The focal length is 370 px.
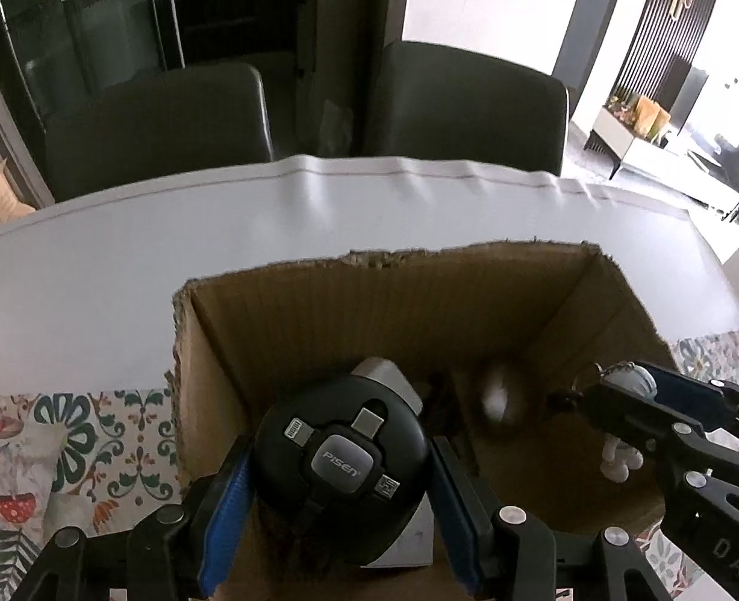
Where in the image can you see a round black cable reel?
(342,459)

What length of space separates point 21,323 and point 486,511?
0.462m

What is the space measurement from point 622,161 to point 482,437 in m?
2.524

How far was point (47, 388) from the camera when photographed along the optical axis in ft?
0.798

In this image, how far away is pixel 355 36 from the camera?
3.770 feet

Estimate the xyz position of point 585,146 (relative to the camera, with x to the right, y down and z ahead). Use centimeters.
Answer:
(162.1, -120.6, 227.6)

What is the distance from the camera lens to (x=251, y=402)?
0.793 ft

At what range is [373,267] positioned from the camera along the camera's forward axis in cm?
16.2

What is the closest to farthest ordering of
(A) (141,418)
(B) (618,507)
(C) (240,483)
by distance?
(C) (240,483), (B) (618,507), (A) (141,418)

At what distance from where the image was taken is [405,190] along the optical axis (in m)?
0.434

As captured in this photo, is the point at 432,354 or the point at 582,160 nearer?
the point at 432,354

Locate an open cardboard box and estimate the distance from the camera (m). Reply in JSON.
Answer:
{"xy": [393, 302], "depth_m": 0.187}

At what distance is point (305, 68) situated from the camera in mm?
1264

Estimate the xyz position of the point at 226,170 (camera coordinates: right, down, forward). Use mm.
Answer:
(-177, -170, 428)

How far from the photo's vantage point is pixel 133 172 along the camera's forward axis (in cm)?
43.4

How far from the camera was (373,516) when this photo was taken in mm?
92

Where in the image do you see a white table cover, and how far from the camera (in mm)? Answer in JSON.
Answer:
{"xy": [284, 223], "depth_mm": 380}

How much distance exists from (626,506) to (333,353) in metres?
0.202

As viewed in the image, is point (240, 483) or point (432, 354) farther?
point (432, 354)

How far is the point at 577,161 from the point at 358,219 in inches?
95.67
